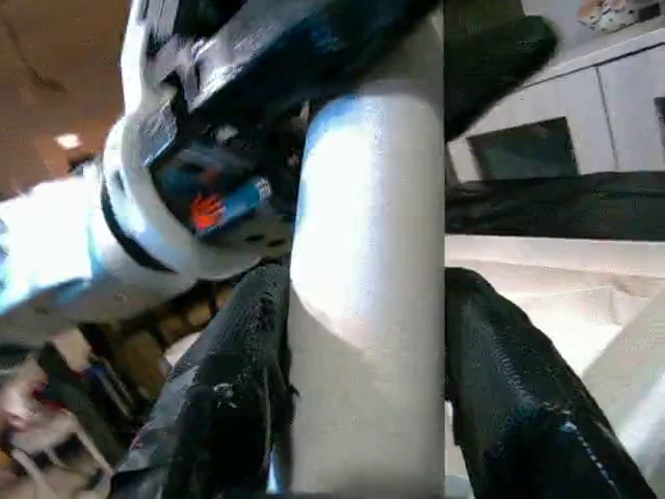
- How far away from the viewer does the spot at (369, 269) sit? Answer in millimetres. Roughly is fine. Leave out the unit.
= 85
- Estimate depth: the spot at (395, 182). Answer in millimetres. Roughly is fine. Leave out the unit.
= 93
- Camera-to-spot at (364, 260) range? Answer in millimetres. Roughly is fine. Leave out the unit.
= 86
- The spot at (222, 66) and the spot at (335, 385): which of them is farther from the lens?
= spot at (222, 66)
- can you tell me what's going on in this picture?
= a robot gripper with dark fingers is up close to a pale cylindrical object, with a white robot arm on the left and a blurry room behind.
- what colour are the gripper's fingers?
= the gripper's fingers are black.
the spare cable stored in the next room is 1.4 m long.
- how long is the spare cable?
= the spare cable is 1.4 m long.
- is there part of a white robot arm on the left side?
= yes, there is.
